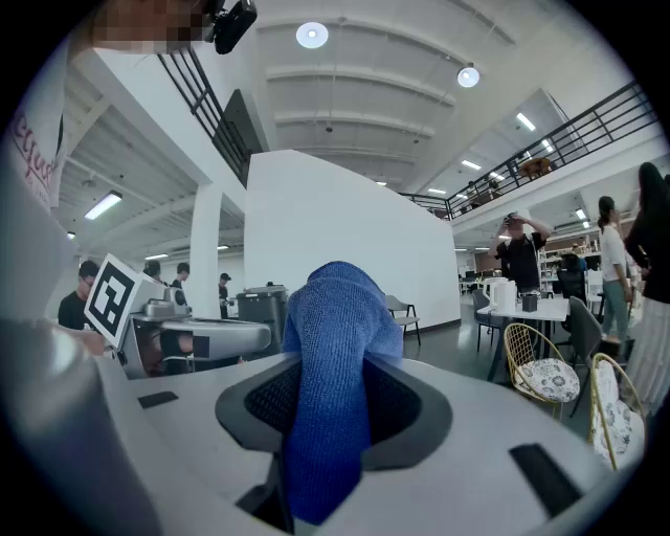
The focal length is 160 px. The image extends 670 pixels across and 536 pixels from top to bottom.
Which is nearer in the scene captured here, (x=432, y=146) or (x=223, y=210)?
(x=223, y=210)

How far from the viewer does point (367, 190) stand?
8.578ft

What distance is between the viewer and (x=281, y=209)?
7.935 ft

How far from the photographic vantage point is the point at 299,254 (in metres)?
2.416

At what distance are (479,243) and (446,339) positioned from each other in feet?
22.195

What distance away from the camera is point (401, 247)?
8.618 feet

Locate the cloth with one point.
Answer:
(335, 347)

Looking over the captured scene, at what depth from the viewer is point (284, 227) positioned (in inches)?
94.89

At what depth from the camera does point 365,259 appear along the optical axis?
253.5cm

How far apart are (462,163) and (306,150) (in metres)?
6.132

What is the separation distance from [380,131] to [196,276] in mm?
6445

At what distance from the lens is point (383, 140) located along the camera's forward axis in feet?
15.253

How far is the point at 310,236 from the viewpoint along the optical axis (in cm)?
244.9

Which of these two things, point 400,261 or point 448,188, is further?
point 448,188

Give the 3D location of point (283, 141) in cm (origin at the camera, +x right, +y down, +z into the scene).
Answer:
(-175.9, -444.4, 428.3)

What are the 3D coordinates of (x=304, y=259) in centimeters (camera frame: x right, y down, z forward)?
(-48.5, -21.8, 242.0)

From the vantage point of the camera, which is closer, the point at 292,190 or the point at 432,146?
the point at 292,190

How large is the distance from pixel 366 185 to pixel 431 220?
145.5cm
